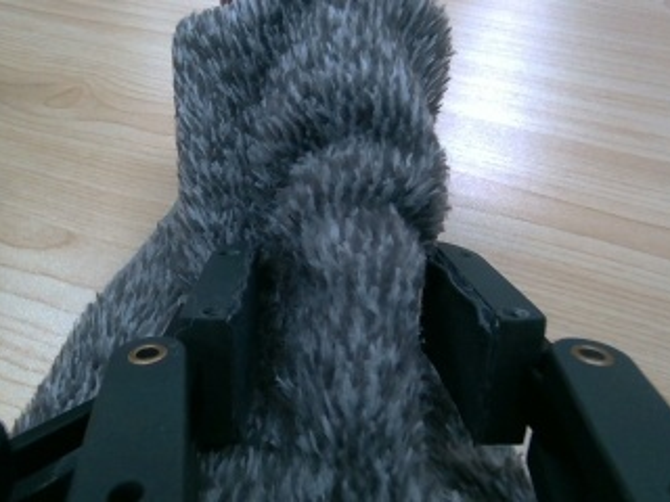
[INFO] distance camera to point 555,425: 65 mm
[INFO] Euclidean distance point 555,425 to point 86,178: 150 mm
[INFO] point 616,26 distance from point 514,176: 128 mm
